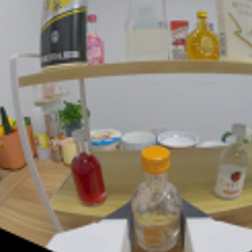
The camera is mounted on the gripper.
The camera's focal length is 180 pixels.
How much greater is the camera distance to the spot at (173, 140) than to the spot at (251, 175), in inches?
16 in
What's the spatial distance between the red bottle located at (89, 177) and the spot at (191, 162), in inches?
7 in
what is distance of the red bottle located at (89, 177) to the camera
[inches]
8 in
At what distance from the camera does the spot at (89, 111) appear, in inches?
57 in
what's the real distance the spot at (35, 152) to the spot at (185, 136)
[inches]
25 in
